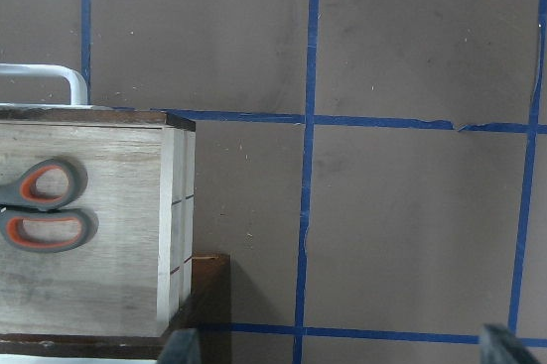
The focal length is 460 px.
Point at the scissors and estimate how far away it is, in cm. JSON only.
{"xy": [14, 205], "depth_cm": 38.3}
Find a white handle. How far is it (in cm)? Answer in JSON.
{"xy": [75, 80], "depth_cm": 35.2}
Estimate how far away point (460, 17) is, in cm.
48.0
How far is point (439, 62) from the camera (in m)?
0.49
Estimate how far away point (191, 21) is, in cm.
48.9
